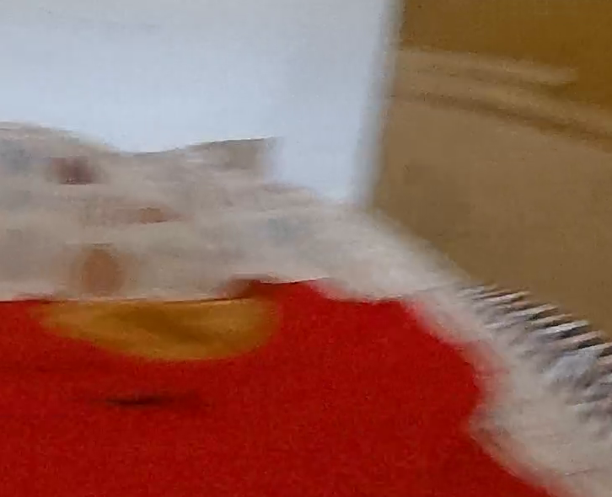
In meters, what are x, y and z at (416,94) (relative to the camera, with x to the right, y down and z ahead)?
(0.269, -0.374, 1.469)

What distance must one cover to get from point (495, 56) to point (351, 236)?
744mm

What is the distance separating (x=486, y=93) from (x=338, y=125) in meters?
0.447

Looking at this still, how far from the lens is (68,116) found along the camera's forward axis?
130.0cm

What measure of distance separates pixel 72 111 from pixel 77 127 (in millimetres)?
39

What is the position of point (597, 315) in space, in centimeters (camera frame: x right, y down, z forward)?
(49.6, 9.2, 97.8)

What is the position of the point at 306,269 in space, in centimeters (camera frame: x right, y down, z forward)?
(0.0, 2.1, 61.0)

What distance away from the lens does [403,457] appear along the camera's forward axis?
1.086 ft

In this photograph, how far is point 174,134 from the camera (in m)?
1.419

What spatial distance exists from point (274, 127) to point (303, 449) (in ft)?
4.180

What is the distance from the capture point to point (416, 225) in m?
1.446

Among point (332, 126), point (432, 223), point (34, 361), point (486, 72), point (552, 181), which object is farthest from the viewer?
point (332, 126)

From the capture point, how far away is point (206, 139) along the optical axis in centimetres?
145.5

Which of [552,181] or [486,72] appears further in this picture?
[486,72]

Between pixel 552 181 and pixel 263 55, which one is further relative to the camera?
pixel 263 55

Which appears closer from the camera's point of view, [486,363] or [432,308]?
[486,363]

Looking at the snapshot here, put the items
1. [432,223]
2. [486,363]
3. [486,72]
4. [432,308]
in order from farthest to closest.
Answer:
[432,223]
[486,72]
[432,308]
[486,363]

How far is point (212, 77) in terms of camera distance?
4.661 ft

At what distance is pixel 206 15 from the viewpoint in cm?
137.3

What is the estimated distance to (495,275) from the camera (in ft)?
3.973

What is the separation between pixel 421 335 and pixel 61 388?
30.0cm

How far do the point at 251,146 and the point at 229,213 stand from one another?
646 mm

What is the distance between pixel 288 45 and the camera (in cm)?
147.9
